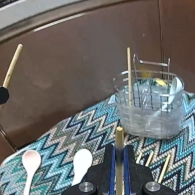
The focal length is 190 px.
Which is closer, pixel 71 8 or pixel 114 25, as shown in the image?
pixel 71 8

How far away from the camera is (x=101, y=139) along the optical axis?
0.445 m

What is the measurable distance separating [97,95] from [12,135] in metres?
0.290

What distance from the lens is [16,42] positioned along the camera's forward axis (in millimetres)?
396

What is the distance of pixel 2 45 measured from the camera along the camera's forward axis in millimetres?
386

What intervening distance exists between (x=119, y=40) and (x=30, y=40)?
0.243 metres

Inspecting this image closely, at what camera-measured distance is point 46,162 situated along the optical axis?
41.9cm

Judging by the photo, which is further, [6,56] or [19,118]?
[19,118]

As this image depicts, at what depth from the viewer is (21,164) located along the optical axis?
1.401 feet

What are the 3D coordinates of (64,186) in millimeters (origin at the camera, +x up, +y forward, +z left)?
(-184, 356, 74)

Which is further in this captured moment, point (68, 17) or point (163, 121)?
point (68, 17)

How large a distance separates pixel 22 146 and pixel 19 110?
0.440 ft

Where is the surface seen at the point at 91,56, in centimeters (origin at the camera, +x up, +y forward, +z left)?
(11.0, 49.9, 1.7)

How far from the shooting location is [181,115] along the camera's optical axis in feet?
1.205

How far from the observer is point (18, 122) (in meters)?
0.499

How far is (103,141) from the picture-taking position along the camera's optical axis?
0.438m

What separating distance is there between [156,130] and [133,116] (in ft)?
0.194

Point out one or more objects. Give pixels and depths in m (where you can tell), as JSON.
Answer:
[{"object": "white spoon", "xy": [176, 89], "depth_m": 0.345}, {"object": "wire utensil basket", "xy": [150, 108]}]
